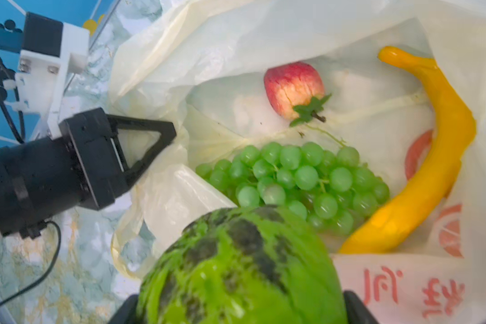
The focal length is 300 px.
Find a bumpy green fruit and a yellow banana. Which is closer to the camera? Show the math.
Bumpy green fruit: pixel (238, 272), depth ≈ 6.8 cm
Yellow banana: pixel (435, 155), depth ≈ 23.2 cm
Depths: 6.8 < 23.2
Closer to the camera: bumpy green fruit
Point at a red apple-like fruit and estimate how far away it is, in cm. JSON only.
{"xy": [294, 87], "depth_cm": 27.3}
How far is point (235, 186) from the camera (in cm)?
27.4
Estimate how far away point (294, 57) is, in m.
0.25
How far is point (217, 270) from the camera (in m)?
0.07
